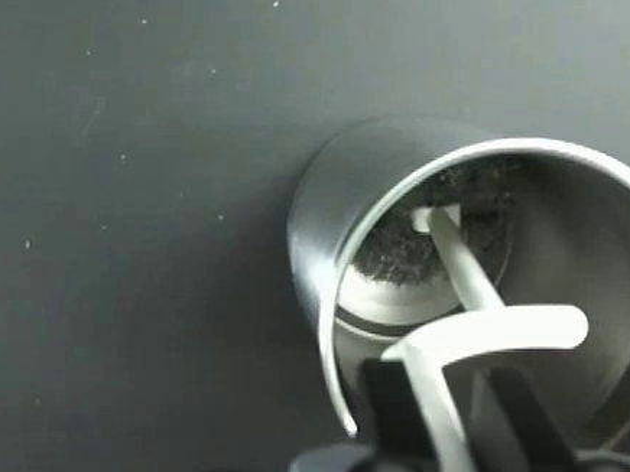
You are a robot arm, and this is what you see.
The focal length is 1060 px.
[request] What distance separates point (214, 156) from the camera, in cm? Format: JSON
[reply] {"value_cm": 45.6}
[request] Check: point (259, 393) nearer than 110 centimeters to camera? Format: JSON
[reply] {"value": true}
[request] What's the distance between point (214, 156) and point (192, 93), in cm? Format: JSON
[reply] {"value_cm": 2.8}
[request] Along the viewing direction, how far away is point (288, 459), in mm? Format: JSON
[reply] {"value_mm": 472}
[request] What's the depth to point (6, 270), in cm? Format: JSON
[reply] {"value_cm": 45.9}
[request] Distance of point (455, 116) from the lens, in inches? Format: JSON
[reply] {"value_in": 18.0}
